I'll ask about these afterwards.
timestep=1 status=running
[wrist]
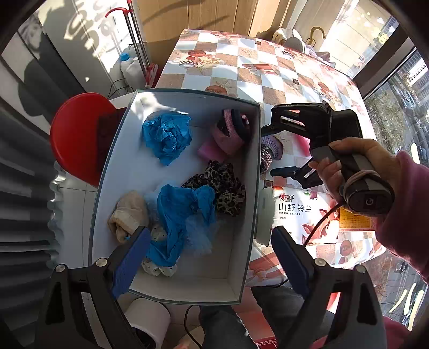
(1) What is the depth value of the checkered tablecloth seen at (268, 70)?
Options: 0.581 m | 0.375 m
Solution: 0.375 m
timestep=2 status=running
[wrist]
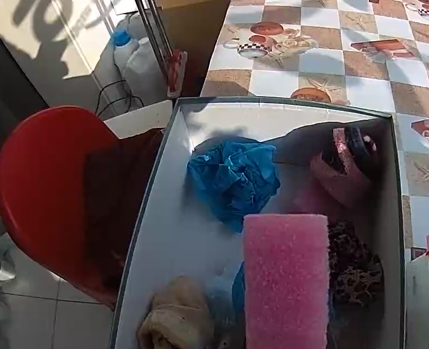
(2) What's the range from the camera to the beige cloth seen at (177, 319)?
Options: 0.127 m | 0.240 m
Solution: 0.240 m
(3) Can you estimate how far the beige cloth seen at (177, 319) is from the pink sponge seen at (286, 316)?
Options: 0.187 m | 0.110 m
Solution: 0.187 m
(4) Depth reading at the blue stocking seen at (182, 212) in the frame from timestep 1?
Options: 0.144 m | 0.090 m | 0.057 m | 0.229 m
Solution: 0.229 m
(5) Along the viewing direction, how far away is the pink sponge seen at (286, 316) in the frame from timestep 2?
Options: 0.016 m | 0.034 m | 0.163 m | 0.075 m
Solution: 0.075 m
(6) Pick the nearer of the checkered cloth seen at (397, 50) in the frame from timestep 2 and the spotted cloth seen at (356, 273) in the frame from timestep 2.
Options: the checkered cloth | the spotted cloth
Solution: the spotted cloth
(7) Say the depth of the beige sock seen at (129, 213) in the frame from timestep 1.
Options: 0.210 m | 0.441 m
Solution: 0.210 m
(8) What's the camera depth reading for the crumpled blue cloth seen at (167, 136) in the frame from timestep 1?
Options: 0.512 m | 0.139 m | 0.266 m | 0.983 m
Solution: 0.266 m
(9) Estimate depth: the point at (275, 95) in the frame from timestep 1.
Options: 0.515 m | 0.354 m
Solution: 0.354 m
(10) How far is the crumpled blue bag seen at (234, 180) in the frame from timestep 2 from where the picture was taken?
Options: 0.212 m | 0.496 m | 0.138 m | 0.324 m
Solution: 0.324 m
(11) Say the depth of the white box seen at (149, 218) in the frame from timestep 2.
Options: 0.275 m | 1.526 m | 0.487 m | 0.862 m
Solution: 0.275 m
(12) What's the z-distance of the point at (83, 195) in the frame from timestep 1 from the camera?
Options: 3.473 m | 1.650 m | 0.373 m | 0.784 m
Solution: 0.784 m
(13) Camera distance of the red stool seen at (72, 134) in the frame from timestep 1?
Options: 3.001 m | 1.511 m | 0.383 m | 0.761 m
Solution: 0.383 m
